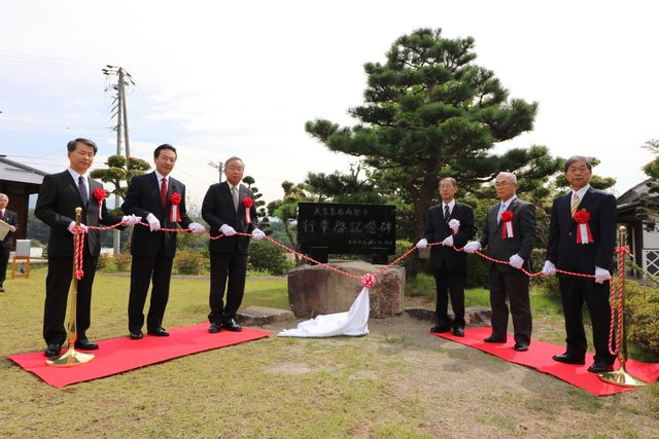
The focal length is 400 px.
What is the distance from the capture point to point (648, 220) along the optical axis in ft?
31.8

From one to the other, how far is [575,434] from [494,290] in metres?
2.09

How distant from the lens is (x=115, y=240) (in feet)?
61.1

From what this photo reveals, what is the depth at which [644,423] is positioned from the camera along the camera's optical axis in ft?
7.12

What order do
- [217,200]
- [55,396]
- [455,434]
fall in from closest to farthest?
[455,434], [55,396], [217,200]

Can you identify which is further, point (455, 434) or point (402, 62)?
point (402, 62)

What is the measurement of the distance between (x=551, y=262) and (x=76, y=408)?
3.56 m

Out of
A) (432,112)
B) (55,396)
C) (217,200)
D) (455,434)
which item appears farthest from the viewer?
(432,112)

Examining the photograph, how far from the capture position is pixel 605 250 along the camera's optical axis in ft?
9.75

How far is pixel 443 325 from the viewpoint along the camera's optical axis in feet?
14.6

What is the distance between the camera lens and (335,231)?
662 cm

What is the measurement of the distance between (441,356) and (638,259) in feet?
38.3

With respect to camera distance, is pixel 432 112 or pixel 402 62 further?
pixel 402 62

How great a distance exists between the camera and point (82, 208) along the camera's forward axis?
3258mm

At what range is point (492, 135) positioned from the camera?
7.25 m

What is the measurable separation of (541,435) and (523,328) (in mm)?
1957

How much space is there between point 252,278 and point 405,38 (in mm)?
7165

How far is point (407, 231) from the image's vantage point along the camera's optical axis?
1127cm

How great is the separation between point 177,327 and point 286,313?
1.27 m

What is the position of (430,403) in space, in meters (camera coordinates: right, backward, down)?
(0.60, -2.35, 1.09)

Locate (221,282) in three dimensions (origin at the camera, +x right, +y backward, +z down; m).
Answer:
(-1.13, -4.17, 0.66)

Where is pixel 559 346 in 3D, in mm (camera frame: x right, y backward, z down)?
(2248, -3883, 1247)

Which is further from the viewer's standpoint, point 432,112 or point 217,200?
point 432,112
